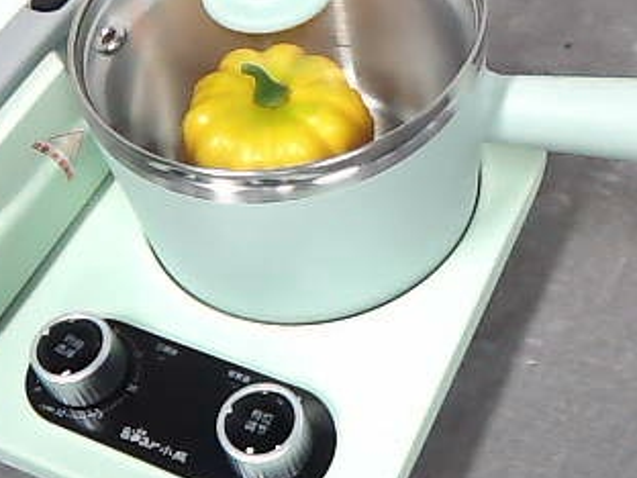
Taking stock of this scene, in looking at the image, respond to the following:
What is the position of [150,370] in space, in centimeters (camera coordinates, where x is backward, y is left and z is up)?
(-36.9, 6.8, -5.3)

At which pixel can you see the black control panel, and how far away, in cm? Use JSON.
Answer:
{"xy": [178, 417], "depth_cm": 35.5}

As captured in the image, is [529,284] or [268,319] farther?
[529,284]

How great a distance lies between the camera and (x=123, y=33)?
37.6 cm

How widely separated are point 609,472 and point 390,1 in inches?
8.47

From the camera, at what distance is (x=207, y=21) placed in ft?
1.31

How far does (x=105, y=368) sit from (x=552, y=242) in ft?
0.74

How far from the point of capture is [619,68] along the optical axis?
518 millimetres

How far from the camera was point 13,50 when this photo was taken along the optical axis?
395 millimetres

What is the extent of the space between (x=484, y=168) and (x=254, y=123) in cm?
10.8

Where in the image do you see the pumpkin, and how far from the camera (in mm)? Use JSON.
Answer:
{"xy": [276, 111], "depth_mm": 381}

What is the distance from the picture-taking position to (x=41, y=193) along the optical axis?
1.325 ft

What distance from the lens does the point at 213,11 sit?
33.5cm

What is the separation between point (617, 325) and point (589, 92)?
0.12m

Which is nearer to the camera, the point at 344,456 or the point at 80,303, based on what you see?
the point at 344,456

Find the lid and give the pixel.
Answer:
(276,29)

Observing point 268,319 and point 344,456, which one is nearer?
point 344,456

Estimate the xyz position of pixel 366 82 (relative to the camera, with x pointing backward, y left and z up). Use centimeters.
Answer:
(-40.3, -2.1, 6.7)

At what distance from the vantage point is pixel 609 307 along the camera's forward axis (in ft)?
1.40

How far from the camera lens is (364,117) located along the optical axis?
15.36 inches
